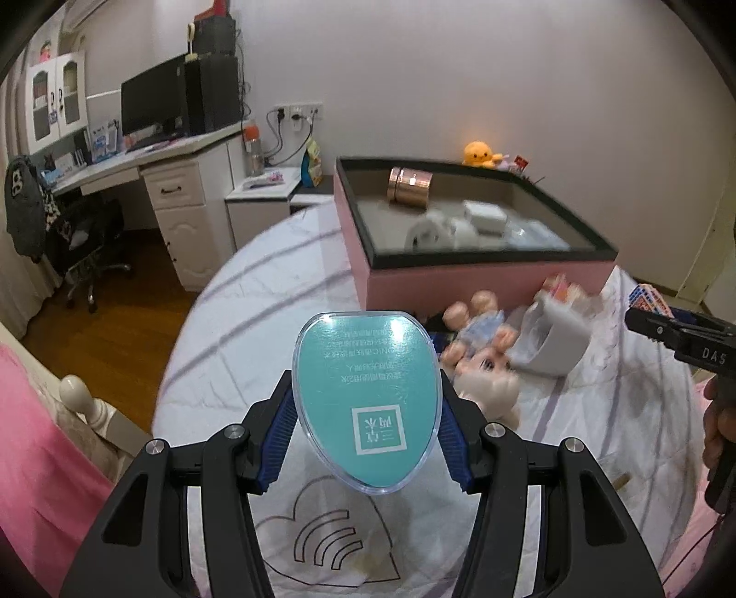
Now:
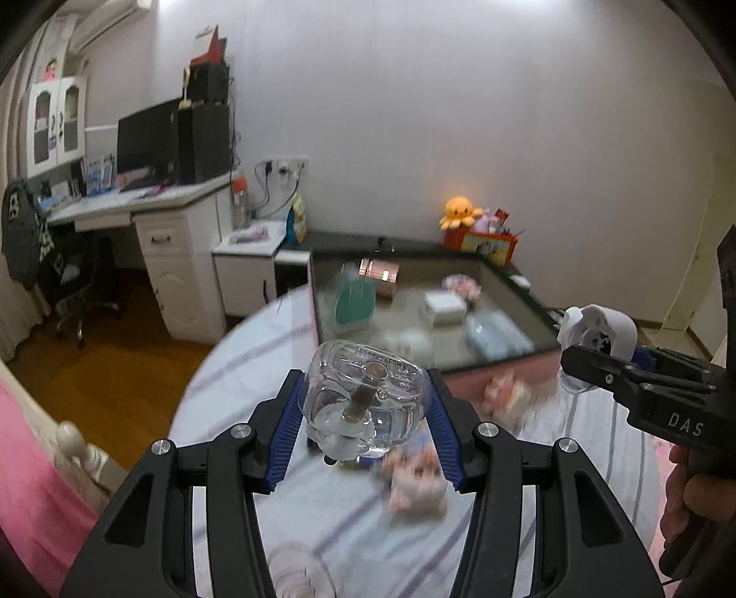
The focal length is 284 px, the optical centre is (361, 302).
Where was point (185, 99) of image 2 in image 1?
[191, 53]
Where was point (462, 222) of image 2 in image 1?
[482, 165]
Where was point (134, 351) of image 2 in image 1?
[147, 308]
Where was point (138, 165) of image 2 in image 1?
[144, 125]
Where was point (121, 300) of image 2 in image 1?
[132, 261]
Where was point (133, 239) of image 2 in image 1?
[143, 196]
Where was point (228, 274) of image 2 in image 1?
[242, 220]
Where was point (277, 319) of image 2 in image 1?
[302, 225]
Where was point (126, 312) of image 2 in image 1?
[137, 272]
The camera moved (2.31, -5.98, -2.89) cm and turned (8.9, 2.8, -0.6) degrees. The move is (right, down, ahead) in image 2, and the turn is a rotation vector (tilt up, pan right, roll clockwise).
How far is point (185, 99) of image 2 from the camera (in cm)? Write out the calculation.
In image 1: (191, 53)
Lens distortion: too large to triangulate
Depth by eye ≈ 80.8 cm
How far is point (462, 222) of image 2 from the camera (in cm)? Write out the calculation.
In image 1: (482, 165)
Lens distortion: too large to triangulate
Depth by eye ≈ 120.7 cm
